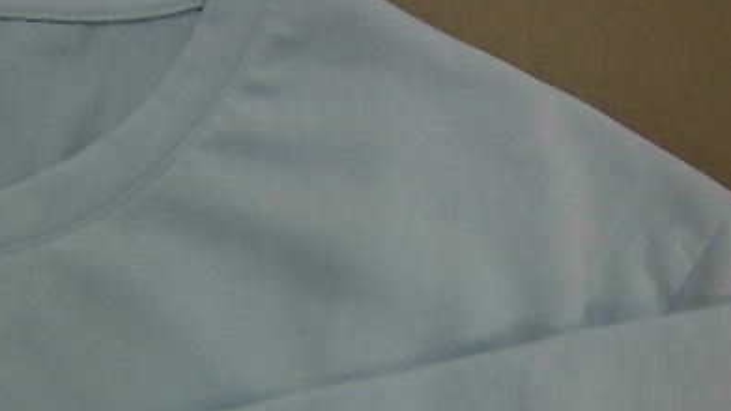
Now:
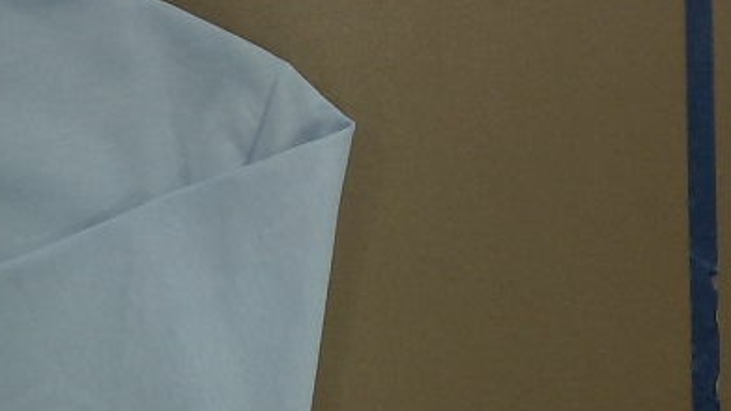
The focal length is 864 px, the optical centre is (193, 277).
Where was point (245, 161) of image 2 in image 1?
[670, 307]
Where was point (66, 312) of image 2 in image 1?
out of view
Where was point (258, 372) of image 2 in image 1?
out of view
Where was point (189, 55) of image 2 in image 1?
[611, 168]
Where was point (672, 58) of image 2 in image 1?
out of view
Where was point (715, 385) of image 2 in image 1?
out of view
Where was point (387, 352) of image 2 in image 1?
out of view
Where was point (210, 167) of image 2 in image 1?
[623, 307]
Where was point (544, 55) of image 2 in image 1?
out of view
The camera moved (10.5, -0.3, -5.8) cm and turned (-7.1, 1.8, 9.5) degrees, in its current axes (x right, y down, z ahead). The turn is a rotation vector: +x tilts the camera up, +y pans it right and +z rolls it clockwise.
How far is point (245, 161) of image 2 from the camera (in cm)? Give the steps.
Same point in image 1: (670, 307)
Lens distortion: small
With the camera's turn undone = (670, 307) rotated by (7.1, -1.8, -9.5) degrees = (629, 124)
Shift in x = 629 − 245 = 384 px
Pixels from centre = 629 − 193 = 436 px
Depth = (focal length × move right − pixels from centre × move ahead) / shift = (864 × 10.5 − 436 × (-5.8)) / 384 = (9072 − (-2528.8)) / 384 = 11600.8 / 384 = 30.2 cm
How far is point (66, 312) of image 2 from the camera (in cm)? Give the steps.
Same point in image 1: out of view, so can't triangulate
Depth ≈ 29.8 cm
